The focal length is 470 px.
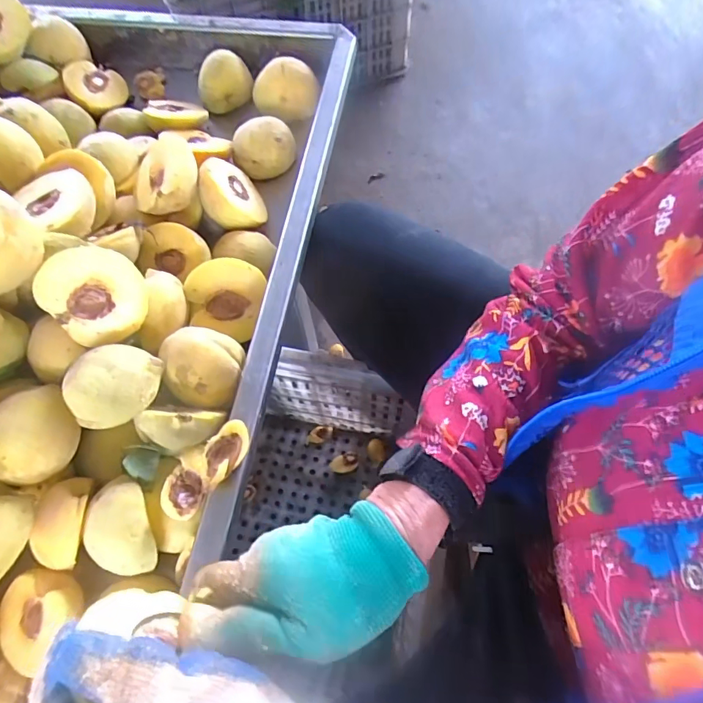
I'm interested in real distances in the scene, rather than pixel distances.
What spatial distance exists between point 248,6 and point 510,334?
3.478 feet

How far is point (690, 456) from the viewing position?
20.0 cm

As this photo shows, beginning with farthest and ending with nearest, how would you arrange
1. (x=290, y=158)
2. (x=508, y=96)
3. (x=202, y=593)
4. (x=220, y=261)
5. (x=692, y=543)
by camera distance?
1. (x=508, y=96)
2. (x=290, y=158)
3. (x=220, y=261)
4. (x=202, y=593)
5. (x=692, y=543)

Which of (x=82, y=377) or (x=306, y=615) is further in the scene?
(x=82, y=377)

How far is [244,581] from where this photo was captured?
0.228 meters

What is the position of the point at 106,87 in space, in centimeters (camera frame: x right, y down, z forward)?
(-28.7, -30.9, 54.4)

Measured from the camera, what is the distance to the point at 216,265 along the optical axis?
40.0cm

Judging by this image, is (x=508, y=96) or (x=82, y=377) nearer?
(x=82, y=377)

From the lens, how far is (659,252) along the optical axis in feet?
0.791

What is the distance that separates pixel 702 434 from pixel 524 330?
11.6cm

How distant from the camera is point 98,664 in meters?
0.185

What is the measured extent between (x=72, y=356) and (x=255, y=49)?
1.466ft

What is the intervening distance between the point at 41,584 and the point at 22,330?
182 millimetres

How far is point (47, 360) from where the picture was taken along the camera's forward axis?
0.348 metres

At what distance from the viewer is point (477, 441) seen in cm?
26.8

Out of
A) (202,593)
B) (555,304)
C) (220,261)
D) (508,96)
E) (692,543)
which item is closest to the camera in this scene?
(692,543)

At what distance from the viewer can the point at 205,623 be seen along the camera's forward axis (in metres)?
0.220

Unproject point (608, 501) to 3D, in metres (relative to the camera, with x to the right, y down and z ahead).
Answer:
(0.128, 0.075, 0.232)

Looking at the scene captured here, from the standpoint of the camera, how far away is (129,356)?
33.4 centimetres

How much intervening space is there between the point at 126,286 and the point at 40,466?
138 mm

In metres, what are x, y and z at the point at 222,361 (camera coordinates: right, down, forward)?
(-0.097, 0.008, 0.348)

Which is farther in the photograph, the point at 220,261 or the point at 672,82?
the point at 672,82

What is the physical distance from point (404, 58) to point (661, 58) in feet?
2.052
